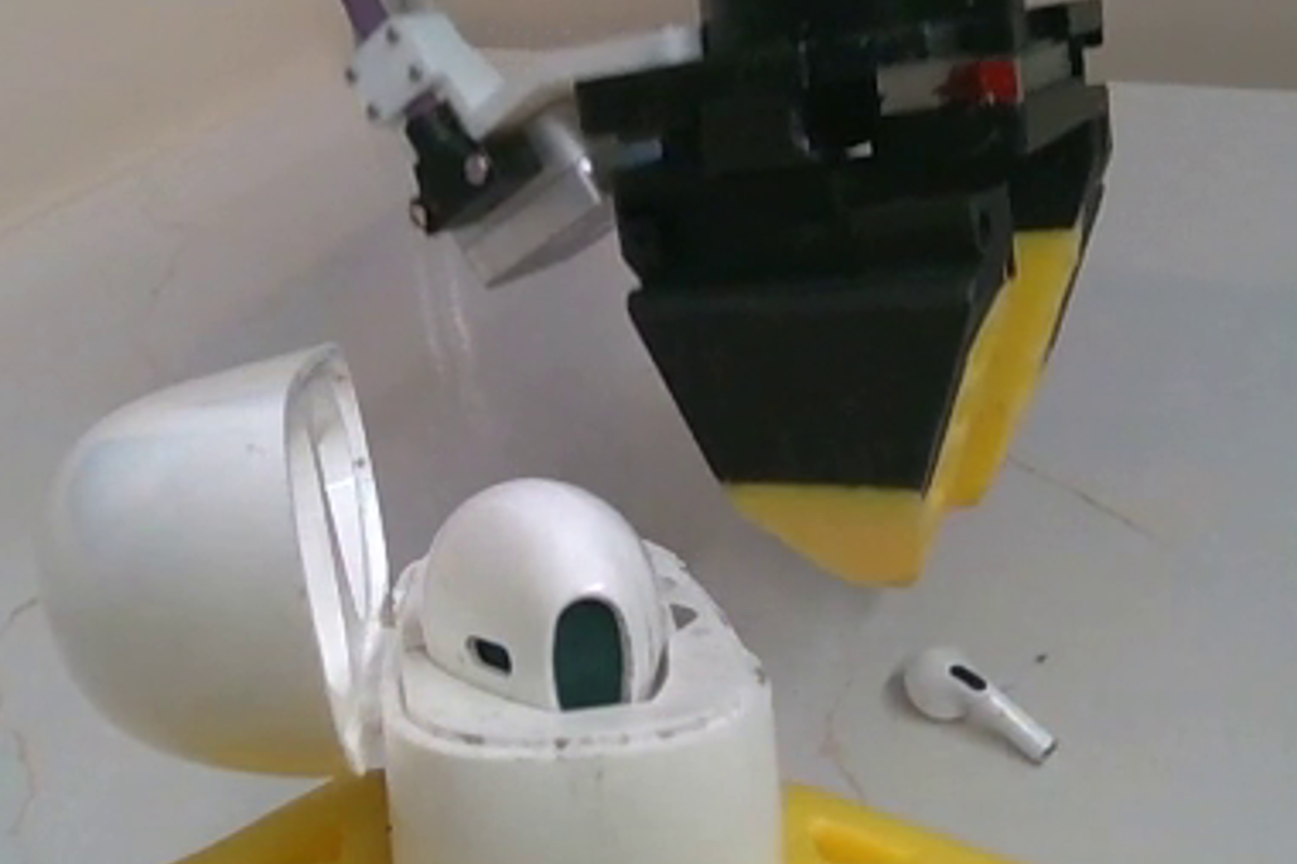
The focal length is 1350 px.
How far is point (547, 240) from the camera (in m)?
0.28
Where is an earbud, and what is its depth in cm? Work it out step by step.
Position in the image: (947, 684)
Opposite edges: (913, 659), (1034, 763)
Apparent size = sqrt((1034 - 913)^2 + (763 - 659)^2) = 160 px
True size: about 3.2 cm
Depth = focal length * true size / apparent size = 1350 * 3.2 / 160 = 27.0 cm
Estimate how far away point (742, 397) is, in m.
0.22
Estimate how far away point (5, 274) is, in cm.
55.3
